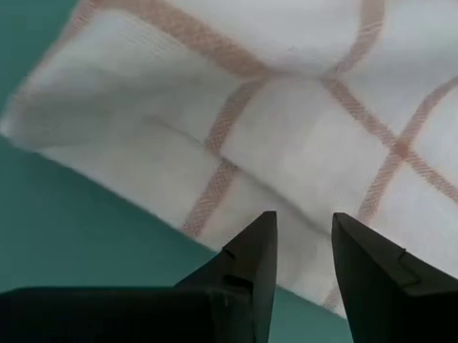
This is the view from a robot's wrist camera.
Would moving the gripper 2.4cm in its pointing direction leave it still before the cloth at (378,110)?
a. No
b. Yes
b.

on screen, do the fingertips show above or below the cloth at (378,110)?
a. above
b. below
b.

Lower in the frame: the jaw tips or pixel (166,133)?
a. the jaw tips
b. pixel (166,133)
a.

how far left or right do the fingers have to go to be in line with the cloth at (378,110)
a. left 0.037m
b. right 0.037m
b.

